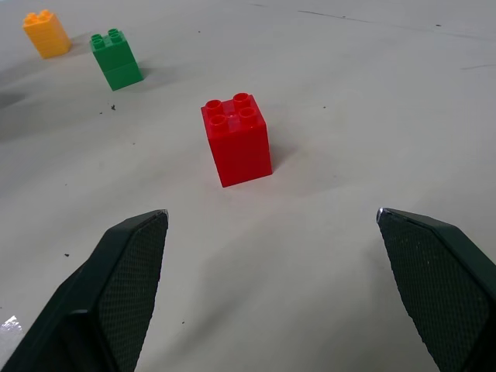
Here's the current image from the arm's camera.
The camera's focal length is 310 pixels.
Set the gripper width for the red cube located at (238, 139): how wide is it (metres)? 0.030
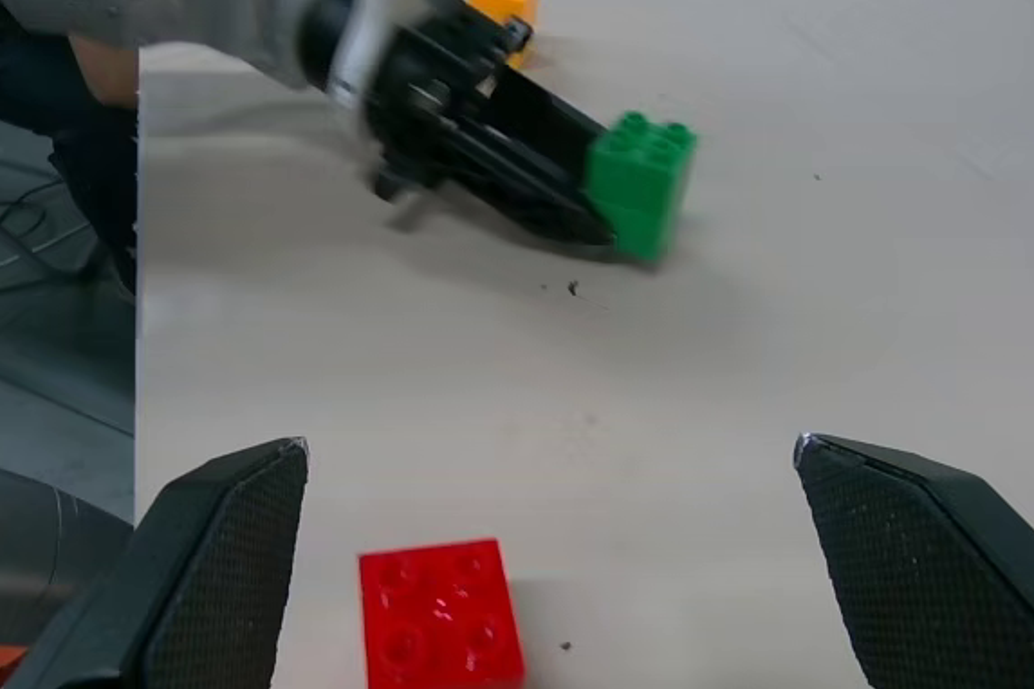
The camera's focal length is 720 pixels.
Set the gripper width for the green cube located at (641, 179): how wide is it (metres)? 0.036
